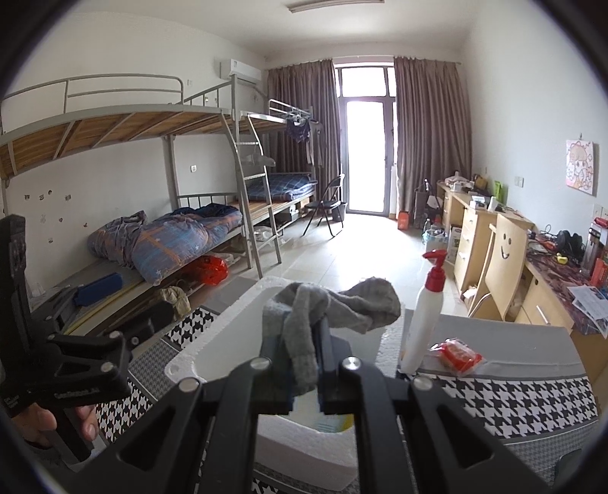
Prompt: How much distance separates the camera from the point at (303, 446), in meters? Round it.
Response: 0.10

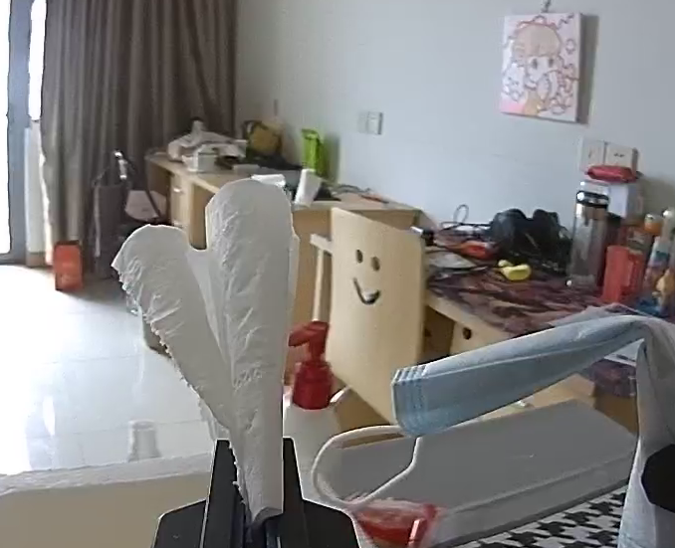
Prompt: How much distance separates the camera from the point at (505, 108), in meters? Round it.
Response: 1.72

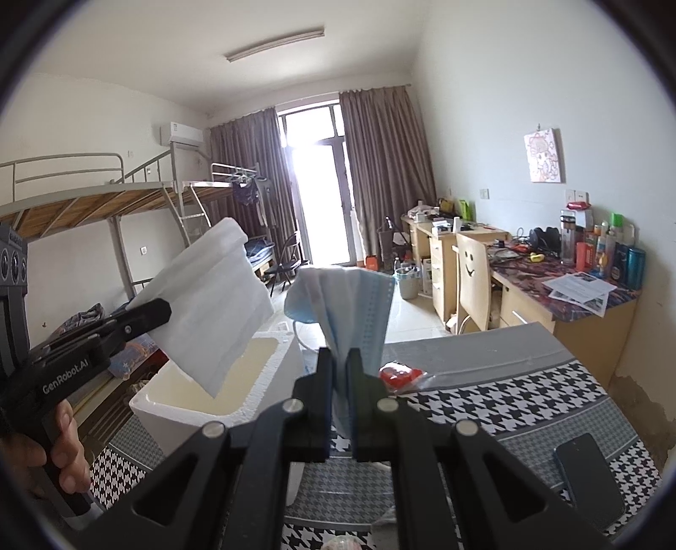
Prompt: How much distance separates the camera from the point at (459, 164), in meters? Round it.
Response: 2.26

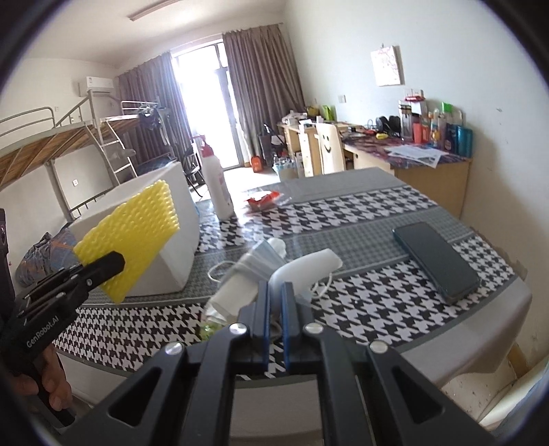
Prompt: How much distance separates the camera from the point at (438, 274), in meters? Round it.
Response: 0.21

